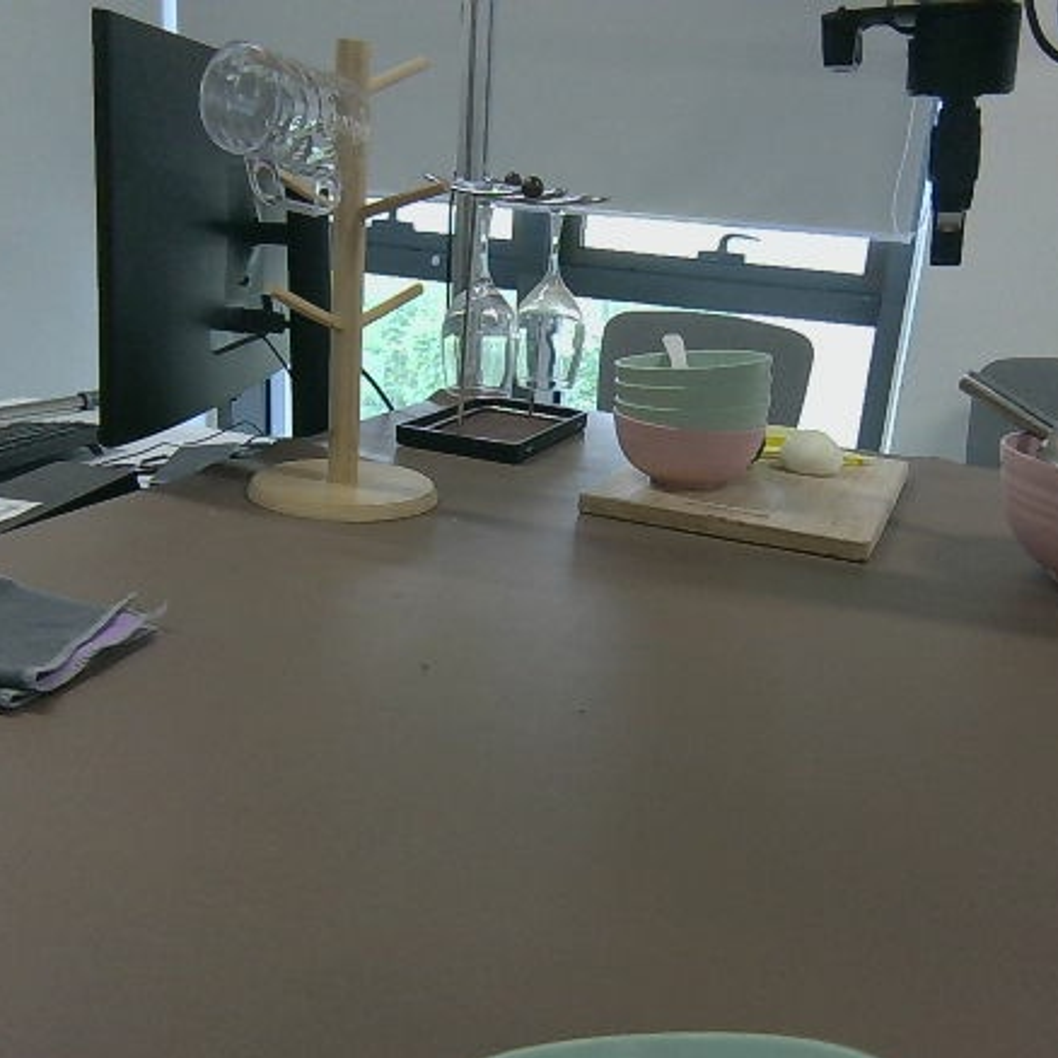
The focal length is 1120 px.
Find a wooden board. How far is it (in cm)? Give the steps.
Position in the image: (776, 508)
Endpoints: (602, 516), (890, 510)
Size in the image = √((890 − 602)² + (516 − 510)²) = 288 px
True size ≈ 24.5 cm
Distance = focal length × true size / size in the image = 1120 × 24.5 / 288 = 95.3 cm
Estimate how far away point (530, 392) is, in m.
1.21
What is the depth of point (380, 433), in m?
1.12
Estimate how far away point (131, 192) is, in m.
0.82
